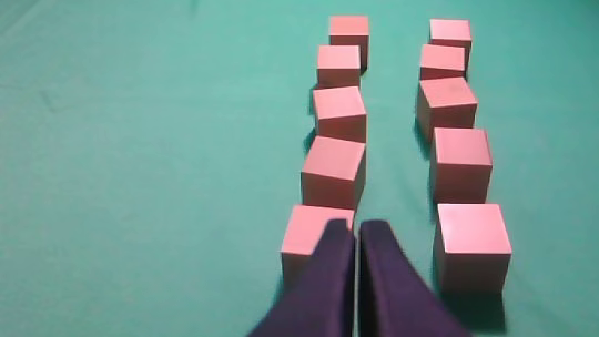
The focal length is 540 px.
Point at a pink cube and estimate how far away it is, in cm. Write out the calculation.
Location: (471, 245)
Edge pixels: (473, 204), (473, 292)
Size in the image = 292 - 204 = 88 px
True size ≈ 4.0 cm
Distance from the camera = focal length × true size / size in the image = 540 × 4.0 / 88 = 24.5 cm
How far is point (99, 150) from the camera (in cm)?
32.8
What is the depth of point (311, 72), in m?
0.405
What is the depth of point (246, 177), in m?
0.313
